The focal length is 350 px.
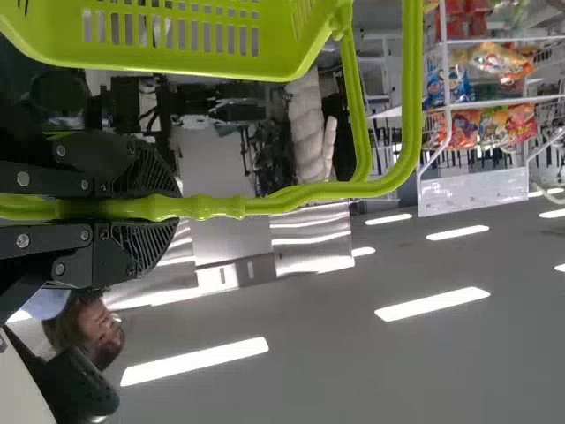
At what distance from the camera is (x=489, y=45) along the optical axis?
1.59 metres

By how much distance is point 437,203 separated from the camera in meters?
1.85

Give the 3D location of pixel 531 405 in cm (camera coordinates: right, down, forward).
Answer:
(155.1, 122.9, 214.0)

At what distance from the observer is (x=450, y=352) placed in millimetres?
2785

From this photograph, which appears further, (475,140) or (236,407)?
(236,407)

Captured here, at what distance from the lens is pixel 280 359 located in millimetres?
2952

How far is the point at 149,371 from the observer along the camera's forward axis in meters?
2.88

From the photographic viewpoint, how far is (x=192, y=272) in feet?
13.10

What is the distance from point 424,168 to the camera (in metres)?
1.76

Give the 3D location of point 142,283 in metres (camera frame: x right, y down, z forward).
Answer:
(-1.572, 0.841, 3.902)

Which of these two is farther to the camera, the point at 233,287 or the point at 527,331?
the point at 233,287

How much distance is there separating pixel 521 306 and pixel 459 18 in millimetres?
2980

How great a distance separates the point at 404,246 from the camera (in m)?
5.91

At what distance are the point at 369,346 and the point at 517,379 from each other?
3.534ft

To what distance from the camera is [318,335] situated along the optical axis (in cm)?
329.4

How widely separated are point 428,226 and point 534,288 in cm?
336.2

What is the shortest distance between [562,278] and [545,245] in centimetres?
140.5

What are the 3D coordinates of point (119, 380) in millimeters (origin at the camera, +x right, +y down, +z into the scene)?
(-1363, 1443, 2887)

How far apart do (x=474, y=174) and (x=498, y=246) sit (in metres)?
4.20

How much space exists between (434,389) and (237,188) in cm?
362.6

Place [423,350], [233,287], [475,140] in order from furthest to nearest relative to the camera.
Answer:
1. [233,287]
2. [423,350]
3. [475,140]

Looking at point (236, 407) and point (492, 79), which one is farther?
point (236, 407)

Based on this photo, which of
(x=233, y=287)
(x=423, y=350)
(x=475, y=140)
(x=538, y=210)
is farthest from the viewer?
(x=538, y=210)
